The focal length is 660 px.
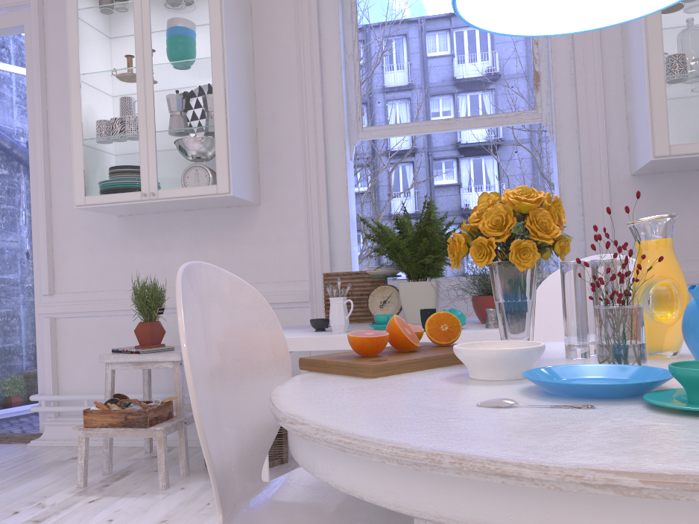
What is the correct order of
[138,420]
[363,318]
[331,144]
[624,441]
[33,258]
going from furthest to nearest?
[33,258], [331,144], [363,318], [138,420], [624,441]

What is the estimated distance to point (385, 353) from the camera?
4.23 feet

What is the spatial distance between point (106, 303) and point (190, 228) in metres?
0.62

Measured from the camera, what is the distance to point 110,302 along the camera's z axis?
3562mm

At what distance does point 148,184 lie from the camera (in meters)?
3.12

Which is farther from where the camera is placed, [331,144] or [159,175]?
[331,144]

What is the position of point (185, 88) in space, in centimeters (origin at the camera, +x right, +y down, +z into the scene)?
(-77, -81, 310)

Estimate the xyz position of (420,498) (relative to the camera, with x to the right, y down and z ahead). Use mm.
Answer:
(71, 237, 660)

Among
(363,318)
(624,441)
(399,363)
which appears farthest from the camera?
(363,318)

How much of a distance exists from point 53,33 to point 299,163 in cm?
164

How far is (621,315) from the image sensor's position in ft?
3.43

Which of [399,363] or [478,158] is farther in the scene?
[478,158]

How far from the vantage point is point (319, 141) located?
3.37 metres

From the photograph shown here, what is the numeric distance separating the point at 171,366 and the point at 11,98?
279cm

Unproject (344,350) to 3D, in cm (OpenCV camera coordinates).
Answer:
(-2, 45, 332)

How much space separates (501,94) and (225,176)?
1.44 metres

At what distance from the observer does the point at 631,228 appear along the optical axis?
1239mm

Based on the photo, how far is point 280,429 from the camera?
2.98 meters

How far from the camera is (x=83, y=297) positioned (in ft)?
11.8

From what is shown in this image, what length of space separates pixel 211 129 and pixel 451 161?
12.7ft

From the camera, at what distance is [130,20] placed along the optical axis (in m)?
3.16

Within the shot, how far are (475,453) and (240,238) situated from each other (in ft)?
9.62

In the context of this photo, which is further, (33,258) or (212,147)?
(33,258)
